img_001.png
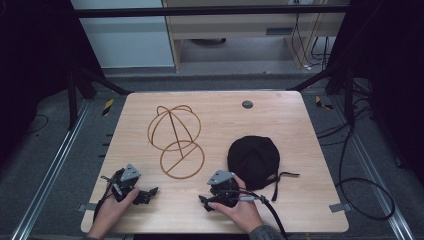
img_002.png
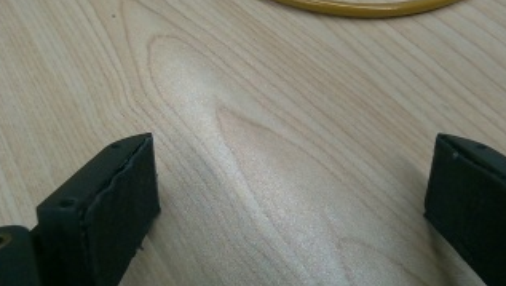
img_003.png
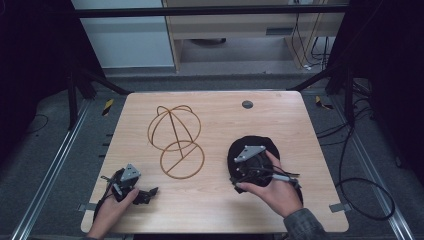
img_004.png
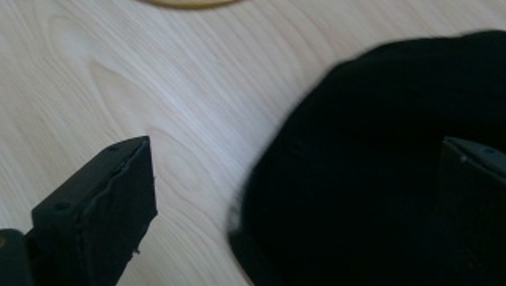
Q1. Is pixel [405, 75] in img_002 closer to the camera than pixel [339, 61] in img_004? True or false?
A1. true

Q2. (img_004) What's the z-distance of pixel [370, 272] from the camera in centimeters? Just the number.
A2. 18.1

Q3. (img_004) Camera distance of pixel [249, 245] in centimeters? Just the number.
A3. 18.7

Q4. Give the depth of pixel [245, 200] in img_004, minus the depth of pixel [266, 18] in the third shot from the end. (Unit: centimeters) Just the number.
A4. 5.7

